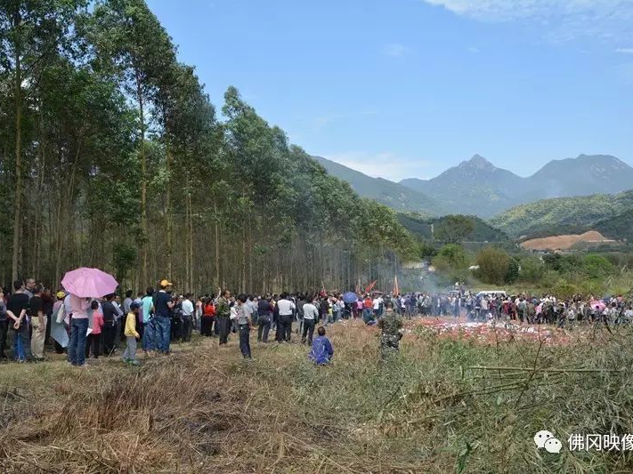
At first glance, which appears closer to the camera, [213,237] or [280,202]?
[280,202]

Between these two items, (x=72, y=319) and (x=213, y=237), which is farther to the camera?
(x=213, y=237)

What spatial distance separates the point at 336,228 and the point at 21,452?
4795cm

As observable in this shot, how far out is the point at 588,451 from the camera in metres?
5.10

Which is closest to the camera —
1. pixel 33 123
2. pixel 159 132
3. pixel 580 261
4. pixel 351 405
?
pixel 351 405

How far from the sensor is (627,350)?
571 centimetres

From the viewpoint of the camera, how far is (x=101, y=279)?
1139 centimetres

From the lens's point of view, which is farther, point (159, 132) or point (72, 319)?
point (159, 132)

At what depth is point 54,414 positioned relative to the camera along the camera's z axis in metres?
6.11

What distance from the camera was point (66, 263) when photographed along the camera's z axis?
2493 centimetres

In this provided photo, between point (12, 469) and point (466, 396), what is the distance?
15.4 ft

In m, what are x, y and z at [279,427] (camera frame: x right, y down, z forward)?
(-0.41, 2.07, 6.22)

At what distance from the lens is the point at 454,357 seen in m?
9.97

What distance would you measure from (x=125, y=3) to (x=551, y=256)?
73.8 meters

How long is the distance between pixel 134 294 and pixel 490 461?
90.6 feet

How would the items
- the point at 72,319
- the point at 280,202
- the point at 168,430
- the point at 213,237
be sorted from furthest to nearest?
the point at 213,237
the point at 280,202
the point at 72,319
the point at 168,430

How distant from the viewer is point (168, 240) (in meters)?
22.1

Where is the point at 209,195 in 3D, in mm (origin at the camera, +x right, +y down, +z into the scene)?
(-6097, -2385, 32543)

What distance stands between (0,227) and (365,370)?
55.7ft

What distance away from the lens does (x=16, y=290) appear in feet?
37.3

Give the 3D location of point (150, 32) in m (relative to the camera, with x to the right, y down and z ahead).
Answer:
(-5.69, -7.03, 19.56)

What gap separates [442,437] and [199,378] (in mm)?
3419

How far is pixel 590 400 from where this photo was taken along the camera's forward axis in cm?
542
